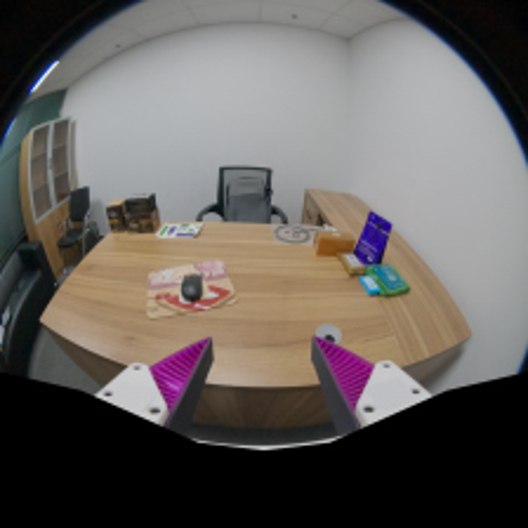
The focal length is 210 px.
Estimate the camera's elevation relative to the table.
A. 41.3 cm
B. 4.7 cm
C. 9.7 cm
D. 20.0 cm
A
